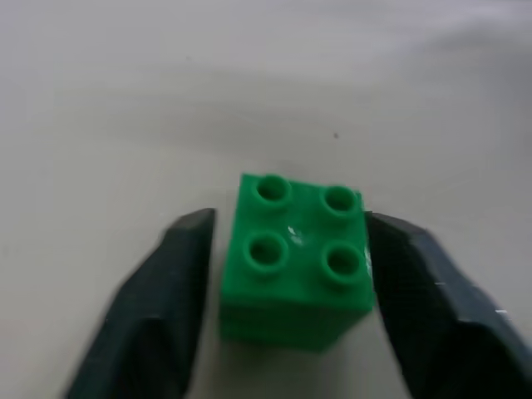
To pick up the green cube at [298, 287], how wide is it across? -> Looks like 3.4 centimetres.
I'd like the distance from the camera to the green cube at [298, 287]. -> Looks like 7.3 centimetres.
